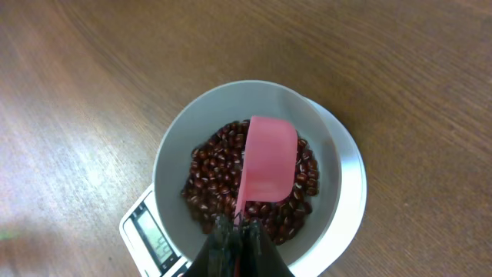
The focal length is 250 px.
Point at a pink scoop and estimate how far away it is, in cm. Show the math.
Location: (270, 151)
Opposite edges: (263, 201), (275, 120)
Size in the image = √((275 − 263)² + (201 − 120)²) = 82 px
True size ≈ 4.1 cm
Depth = focal length × true size / size in the image = 250 × 4.1 / 82 = 12.5 cm
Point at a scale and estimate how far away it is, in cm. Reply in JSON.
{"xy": [159, 260], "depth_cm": 22.9}
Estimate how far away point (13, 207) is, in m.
0.339
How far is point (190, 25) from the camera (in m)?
0.320
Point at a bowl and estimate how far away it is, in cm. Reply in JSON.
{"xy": [241, 99], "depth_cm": 18.2}
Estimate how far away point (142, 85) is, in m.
0.318
